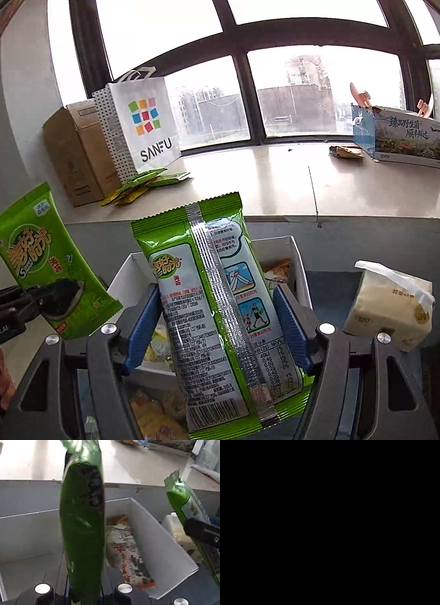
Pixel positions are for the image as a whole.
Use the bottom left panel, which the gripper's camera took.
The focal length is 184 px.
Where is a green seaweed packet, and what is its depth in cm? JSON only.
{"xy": [83, 526], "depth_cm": 5.8}
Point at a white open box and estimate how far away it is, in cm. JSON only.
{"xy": [164, 550], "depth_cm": 31.8}
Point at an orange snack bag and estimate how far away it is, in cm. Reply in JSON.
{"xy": [125, 550], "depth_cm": 33.6}
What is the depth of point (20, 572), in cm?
32.1
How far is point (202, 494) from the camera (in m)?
0.524
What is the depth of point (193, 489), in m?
0.500
